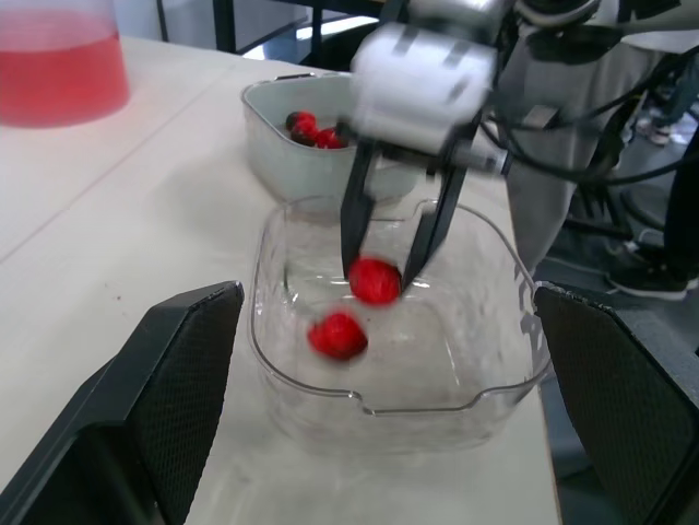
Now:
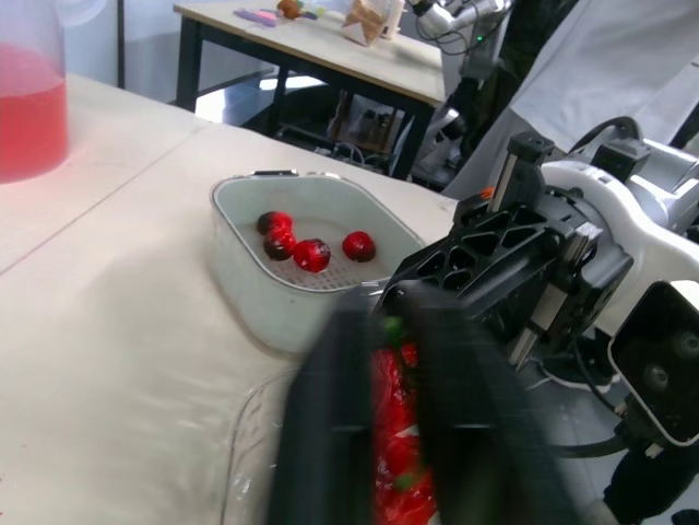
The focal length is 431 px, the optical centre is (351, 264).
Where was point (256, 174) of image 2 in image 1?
[278, 79]
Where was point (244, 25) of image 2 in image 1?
out of view
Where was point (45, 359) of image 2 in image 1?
[134, 230]
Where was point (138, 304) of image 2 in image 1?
[197, 193]
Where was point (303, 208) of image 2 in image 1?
[325, 108]
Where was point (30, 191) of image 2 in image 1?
[105, 127]
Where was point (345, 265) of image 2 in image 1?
hidden
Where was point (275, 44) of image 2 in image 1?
out of view
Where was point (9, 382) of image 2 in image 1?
[113, 243]
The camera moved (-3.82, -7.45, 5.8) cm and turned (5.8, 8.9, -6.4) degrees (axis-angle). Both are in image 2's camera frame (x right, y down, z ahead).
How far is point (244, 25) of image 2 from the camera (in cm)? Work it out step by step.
Match in image 1: out of view, so can't triangulate
Depth ≈ 112.1 cm
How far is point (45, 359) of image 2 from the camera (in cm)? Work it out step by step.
Match in image 1: (134, 230)
Lens distortion: small
Without the rotation = (134, 230) rotated by (-5.8, -8.9, 6.4) degrees = (47, 242)
Shift in y = 242 - 359 = -117 px
Pixels from centre = 242 - 264 = -22 px
Depth = (focal length * move down - pixels from centre * move ahead) / shift = (431 * (-7.45) - (-22) * 5.8) / (-117) = (-3210.95 - (-127.6)) / (-117) = -3083.35 / (-117) = 26.4 cm
